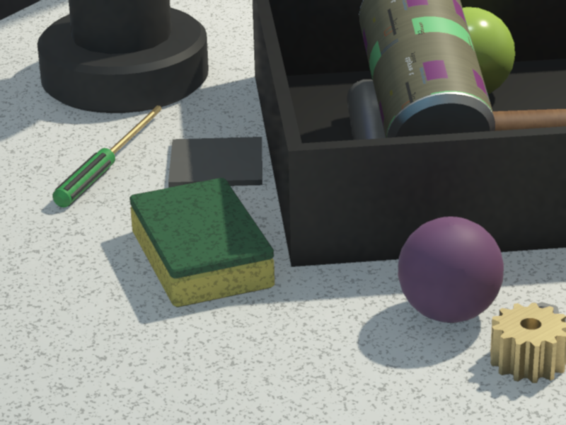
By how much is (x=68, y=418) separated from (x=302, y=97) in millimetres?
376

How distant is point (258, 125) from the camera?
1086mm

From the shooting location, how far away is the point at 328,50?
114.0cm

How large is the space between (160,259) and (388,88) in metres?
0.180

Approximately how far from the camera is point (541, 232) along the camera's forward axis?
3.062 feet

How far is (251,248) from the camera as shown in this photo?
35.34 inches

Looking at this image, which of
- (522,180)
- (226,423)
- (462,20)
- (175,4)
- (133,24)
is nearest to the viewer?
(226,423)

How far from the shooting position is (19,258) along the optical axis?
94.3 cm

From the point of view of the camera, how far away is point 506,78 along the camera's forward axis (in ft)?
3.718

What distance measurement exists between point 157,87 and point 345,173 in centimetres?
24.1

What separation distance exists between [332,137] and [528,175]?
184mm

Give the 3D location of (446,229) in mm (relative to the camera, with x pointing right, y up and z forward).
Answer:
(86, -9, 850)

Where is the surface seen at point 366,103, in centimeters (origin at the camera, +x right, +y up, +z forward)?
(5.4, 7.0, 104.4)

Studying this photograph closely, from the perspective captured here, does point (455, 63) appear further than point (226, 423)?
Yes

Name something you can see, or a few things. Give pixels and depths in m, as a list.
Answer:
- can (424,68): 0.963 m
- gear (528,342): 0.818 m

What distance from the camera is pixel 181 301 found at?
89.1cm

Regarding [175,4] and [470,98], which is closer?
[470,98]

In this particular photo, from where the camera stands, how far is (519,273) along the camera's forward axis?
0.917m
